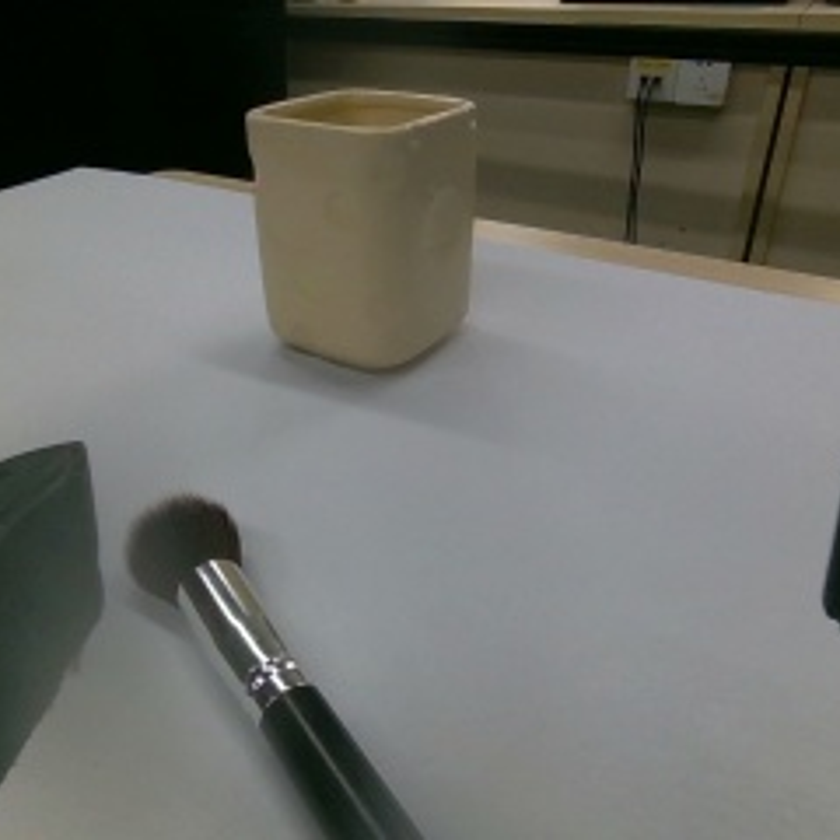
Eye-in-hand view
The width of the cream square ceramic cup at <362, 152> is 94 millimetres.
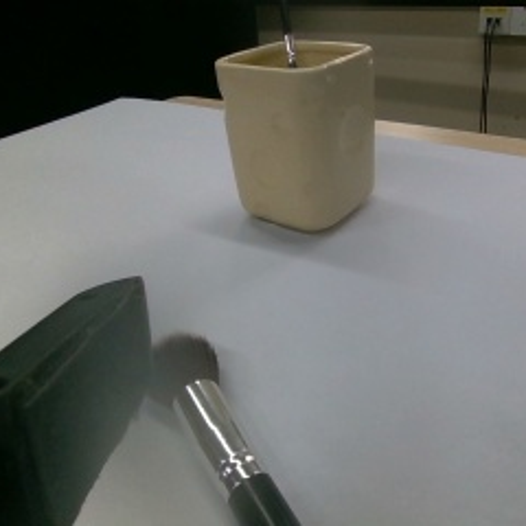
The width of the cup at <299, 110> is 96 millimetres.
